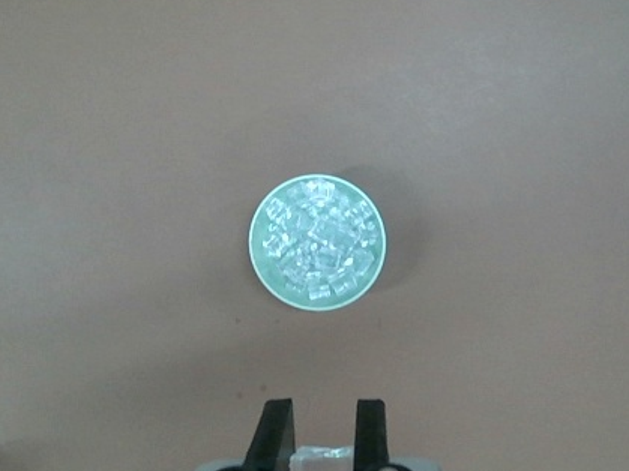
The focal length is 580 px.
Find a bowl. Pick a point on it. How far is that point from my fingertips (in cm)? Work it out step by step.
Where the fingertips would meet: pixel (324, 431), depth ≈ 16.4 cm
Bowl: pixel (319, 242), depth ≈ 58.3 cm
Forward = object depth - fingertip depth = 58.3 - 16.4 = 41.9 cm
Right of the fingertips ≈ -3.2 cm
Down from the fingertips ≈ -3.7 cm
Distance = √(forward² + right² + down²) = √(41.9² + (-3.2)² + (-3.7)²) = 42.2 cm
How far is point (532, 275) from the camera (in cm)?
61.4
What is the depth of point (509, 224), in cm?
61.0
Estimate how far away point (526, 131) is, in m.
0.601
